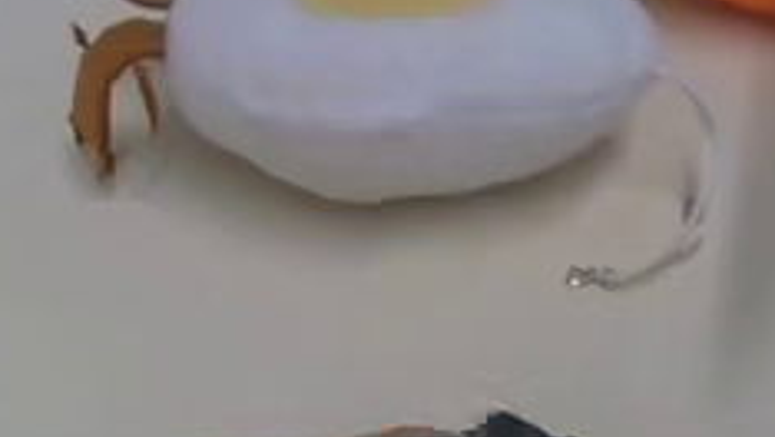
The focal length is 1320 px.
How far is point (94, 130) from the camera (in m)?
0.258
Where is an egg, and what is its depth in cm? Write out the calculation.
Pixel: (385, 57)
Endpoints: (84, 59), (657, 59)
Size in pixels = 657 − 84 = 573 px
Real size ≈ 10.7 cm
Depth = focal length × real size ÷ size in pixels = 1320 × 10.7 ÷ 573 = 24.6 cm
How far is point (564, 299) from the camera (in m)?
0.232
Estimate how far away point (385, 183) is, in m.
0.236
